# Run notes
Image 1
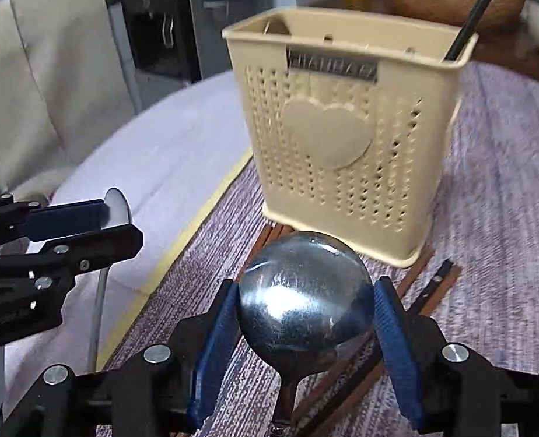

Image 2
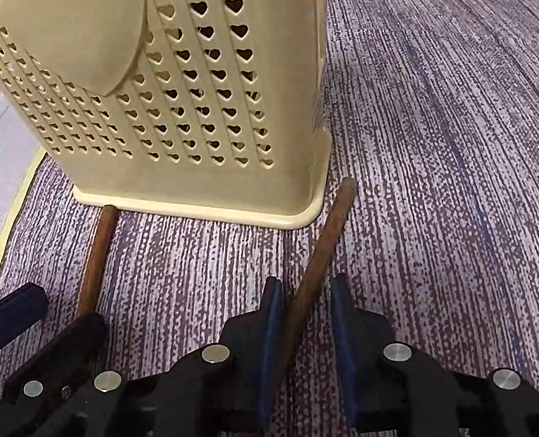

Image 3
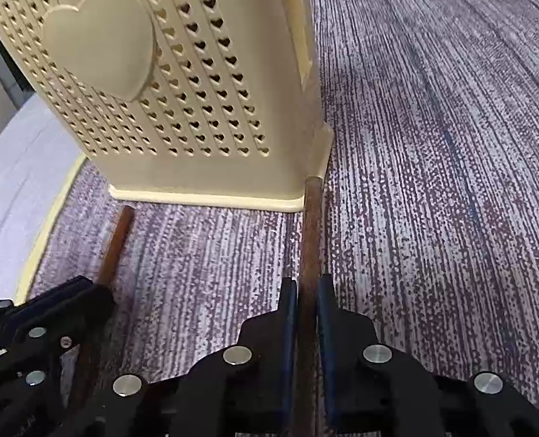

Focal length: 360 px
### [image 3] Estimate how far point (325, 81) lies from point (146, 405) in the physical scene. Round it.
21 cm.

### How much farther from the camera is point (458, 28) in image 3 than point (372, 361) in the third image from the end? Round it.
4 cm.

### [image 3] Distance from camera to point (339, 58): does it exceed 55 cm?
No.

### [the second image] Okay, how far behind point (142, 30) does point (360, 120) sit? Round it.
10 cm.

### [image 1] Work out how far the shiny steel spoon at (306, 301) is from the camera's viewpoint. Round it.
11 cm.

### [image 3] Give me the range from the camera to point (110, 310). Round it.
15 cm.

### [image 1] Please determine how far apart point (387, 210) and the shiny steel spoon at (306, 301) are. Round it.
13 cm.

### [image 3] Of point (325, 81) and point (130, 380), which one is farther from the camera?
Point (325, 81).

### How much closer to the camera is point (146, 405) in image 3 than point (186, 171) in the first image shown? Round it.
29 cm.

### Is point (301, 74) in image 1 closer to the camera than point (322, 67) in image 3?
Yes.

